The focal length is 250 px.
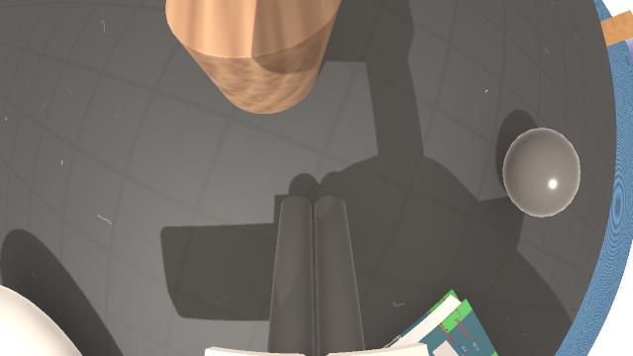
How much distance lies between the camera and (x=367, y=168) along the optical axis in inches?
3.58

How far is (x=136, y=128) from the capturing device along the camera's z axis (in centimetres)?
8.1

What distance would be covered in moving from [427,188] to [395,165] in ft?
0.057

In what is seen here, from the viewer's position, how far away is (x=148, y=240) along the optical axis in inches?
3.24

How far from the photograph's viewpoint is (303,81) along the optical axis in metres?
0.066

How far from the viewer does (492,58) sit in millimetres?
97

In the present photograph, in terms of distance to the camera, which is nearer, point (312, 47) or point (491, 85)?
point (312, 47)

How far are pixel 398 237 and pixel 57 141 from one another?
167 mm

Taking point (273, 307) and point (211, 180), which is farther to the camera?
point (211, 180)

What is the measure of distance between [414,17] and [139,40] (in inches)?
4.91

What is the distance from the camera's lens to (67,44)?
0.237 feet

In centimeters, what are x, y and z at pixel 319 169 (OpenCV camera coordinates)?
(0.1, -0.3, 8.9)

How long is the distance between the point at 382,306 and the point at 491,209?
0.224ft

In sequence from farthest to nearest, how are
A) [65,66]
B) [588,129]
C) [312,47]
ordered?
[588,129], [65,66], [312,47]

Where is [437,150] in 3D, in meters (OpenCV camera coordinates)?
(0.050, -0.011, 0.094)

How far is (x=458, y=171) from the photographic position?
0.313ft

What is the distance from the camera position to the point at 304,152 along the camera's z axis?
0.088 m

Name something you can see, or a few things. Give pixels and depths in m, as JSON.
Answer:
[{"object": "cylinder", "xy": [256, 46], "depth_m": 0.040}, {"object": "ball", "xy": [541, 172], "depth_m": 0.067}]
